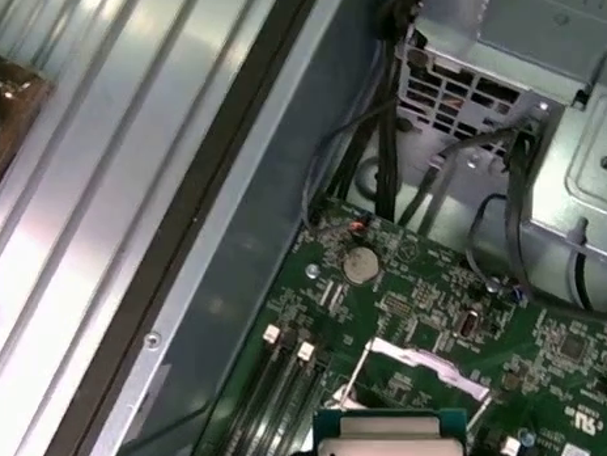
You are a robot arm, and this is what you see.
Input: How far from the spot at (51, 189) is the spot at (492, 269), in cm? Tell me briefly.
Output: The spot at (492, 269) and the spot at (51, 189) are 28.2 cm apart.
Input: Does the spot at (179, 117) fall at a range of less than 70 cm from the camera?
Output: yes
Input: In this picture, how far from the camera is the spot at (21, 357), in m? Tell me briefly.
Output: The z-distance from the camera to the spot at (21, 357) is 0.336 m.
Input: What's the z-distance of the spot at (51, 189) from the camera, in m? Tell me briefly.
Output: Relative to the camera, the spot at (51, 189) sits at a depth of 0.347 m.
